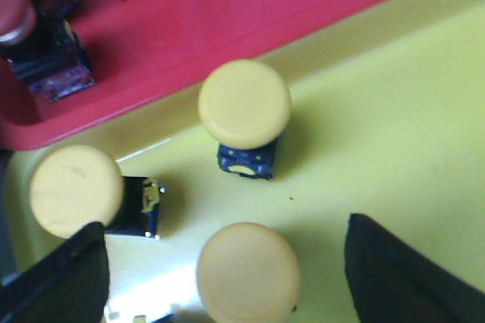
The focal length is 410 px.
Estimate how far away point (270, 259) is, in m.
0.151
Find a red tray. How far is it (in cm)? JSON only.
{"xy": [234, 5], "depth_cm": 27.0}
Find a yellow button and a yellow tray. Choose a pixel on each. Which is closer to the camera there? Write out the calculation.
Yellow button: pixel (247, 278), depth ≈ 15.0 cm
Yellow tray: pixel (410, 113), depth ≈ 23.6 cm
Comparison: 15.0 < 23.6
Answer: yellow button
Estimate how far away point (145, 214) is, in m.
0.202
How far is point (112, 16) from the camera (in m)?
0.278
